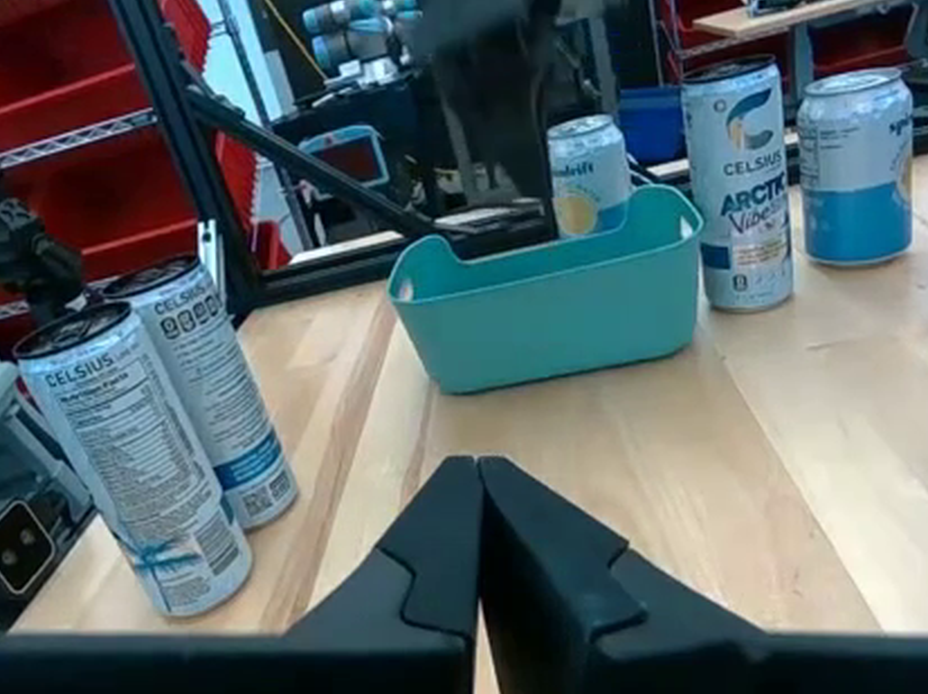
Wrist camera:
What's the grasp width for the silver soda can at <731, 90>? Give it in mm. 57mm.
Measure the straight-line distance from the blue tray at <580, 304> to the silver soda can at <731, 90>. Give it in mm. 154mm.
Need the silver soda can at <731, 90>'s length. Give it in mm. 158mm.
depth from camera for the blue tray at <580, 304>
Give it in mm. 449mm.
